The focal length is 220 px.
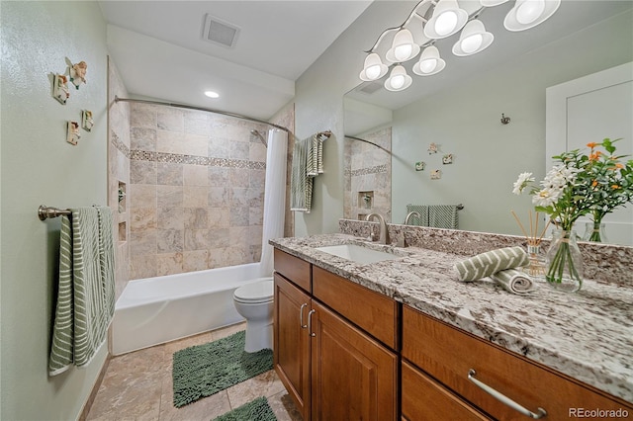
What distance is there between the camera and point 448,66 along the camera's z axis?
3.63 ft

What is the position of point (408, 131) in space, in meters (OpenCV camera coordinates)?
(0.54, -0.46, 1.29)

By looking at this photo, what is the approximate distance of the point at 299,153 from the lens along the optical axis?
215 cm

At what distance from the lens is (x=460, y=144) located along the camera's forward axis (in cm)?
106

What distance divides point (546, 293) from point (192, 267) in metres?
3.00

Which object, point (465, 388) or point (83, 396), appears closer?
point (465, 388)

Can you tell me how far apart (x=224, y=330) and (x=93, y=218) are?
1.45 m

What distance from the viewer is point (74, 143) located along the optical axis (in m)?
1.08

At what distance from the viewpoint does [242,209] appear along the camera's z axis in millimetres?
3004

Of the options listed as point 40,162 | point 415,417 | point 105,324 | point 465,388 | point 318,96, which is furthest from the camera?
point 318,96

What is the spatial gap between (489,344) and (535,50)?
1063mm

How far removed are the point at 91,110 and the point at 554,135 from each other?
89.3 inches

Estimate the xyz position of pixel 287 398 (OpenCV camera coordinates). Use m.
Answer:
(-0.17, 1.12, 1.32)

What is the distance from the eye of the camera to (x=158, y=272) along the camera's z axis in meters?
2.50

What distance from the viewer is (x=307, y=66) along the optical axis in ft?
6.93

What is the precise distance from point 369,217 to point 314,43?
1.51 metres

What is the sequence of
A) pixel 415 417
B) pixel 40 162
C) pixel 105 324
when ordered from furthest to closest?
pixel 105 324 > pixel 40 162 > pixel 415 417

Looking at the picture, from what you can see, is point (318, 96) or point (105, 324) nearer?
point (105, 324)

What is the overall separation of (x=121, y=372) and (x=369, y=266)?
1907 mm

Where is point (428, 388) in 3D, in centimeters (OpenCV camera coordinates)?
(27, 43, 53)

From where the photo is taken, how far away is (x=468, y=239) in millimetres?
989

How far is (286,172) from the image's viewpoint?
101 inches

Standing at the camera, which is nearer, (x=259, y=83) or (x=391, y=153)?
(x=391, y=153)
